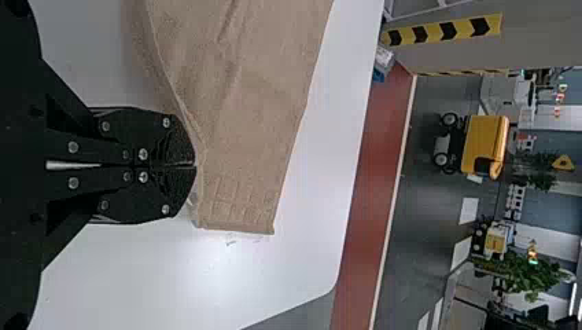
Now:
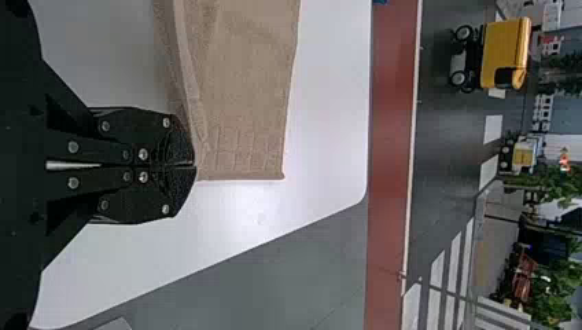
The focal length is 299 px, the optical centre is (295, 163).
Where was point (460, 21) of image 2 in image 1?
[447, 108]
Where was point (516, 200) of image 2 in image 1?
[486, 285]
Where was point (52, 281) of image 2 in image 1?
out of view
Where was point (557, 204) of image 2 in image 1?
[525, 296]
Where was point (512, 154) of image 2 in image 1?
[485, 238]
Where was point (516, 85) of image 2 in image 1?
[493, 176]
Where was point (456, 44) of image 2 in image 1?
[441, 127]
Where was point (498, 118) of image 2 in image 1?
[475, 202]
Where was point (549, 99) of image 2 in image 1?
[521, 190]
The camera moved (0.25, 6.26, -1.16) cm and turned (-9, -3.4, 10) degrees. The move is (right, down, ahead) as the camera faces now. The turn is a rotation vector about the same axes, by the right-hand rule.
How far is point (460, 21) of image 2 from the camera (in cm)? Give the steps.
Match in image 1: (447, 108)
Lens distortion: small
Corrected for the turn = (447, 108) rotated by (9, 3.4, -10) degrees = (461, 25)
Shift in y = 25 - 21 = 4 px, too small to triangulate
Estimated depth ≈ 386.0 cm
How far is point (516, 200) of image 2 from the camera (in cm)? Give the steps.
Match in image 1: (486, 285)
Lens distortion: small
Corrected for the turn = (486, 285) rotated by (9, 3.4, -10) degrees = (518, 201)
Shift in x = 518 - 516 = 2 px, too small to triangulate
Estimated depth ≈ 823.5 cm
